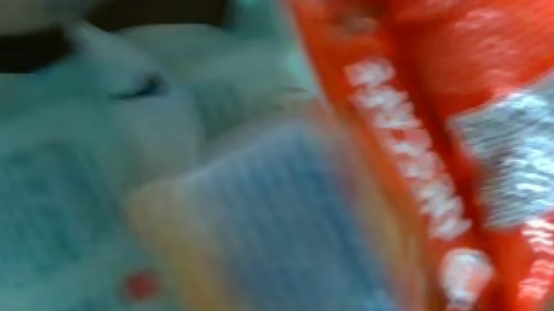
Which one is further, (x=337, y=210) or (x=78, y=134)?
(x=78, y=134)

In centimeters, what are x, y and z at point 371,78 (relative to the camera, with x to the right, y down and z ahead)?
(2.2, -1.8, 15.0)

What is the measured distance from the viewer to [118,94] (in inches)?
4.99

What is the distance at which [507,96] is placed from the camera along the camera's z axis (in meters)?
0.149

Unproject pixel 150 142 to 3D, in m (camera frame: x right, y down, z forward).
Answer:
(-0.022, -0.002, 0.124)

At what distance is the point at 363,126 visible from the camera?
5.84 inches

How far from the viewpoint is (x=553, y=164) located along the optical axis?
15.2 centimetres

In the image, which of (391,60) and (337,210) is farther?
(391,60)

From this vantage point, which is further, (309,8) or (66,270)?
(309,8)

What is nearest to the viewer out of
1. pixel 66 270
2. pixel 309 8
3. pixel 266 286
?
pixel 266 286

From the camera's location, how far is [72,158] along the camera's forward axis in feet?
0.401

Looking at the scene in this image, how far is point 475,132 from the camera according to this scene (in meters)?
0.151

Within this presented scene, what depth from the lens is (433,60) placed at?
0.150 metres

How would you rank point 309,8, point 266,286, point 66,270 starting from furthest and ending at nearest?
point 309,8
point 66,270
point 266,286

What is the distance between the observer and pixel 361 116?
14.8 centimetres

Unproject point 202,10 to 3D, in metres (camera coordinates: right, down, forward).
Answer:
(-0.016, -0.033, 0.156)

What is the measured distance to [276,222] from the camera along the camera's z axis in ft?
0.259

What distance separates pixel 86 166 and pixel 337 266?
2.38 inches

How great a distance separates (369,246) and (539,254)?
9.3 cm

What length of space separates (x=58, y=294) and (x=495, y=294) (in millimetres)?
100

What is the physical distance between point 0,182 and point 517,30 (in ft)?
0.368

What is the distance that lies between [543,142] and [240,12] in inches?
3.07
